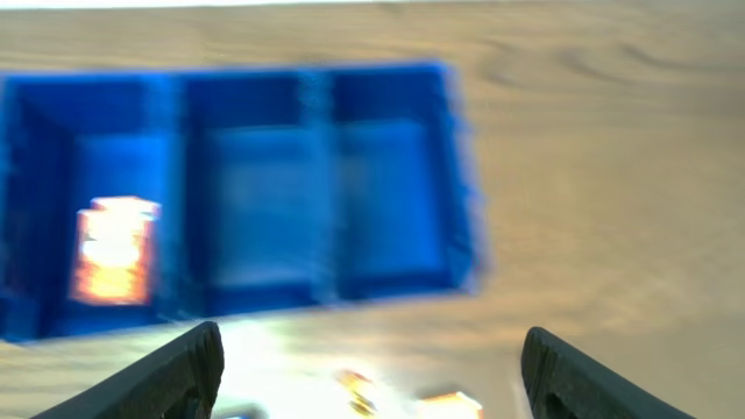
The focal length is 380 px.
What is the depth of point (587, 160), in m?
0.375
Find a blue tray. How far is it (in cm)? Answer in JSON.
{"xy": [296, 163], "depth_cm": 33.0}
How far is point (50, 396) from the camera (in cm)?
26.6
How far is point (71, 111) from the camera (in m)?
0.268
